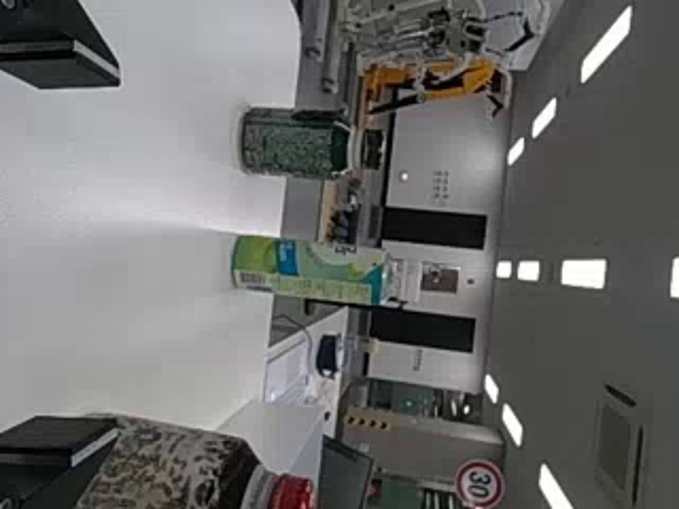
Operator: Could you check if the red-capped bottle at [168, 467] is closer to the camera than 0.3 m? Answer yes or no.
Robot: Yes.
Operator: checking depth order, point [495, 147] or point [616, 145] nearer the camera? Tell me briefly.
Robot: point [616, 145]
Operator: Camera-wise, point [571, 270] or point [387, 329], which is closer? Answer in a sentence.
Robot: Point [571, 270] is in front.
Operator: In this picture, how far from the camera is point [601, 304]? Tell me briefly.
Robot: Estimated at 4.37 m.
